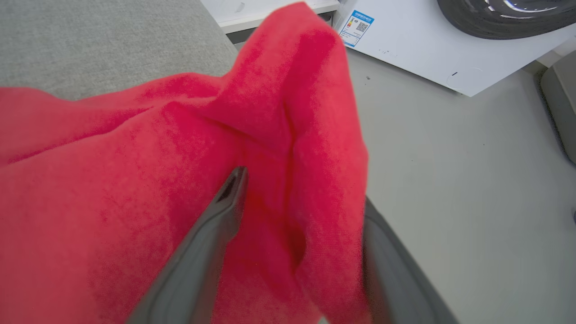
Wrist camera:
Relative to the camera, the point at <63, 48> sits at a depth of 0.13m.
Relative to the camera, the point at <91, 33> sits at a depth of 0.14m.
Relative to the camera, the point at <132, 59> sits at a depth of 0.14m.
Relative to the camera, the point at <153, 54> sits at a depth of 0.15m.
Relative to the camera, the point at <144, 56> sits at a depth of 0.15m.
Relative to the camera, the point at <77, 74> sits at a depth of 0.12m.
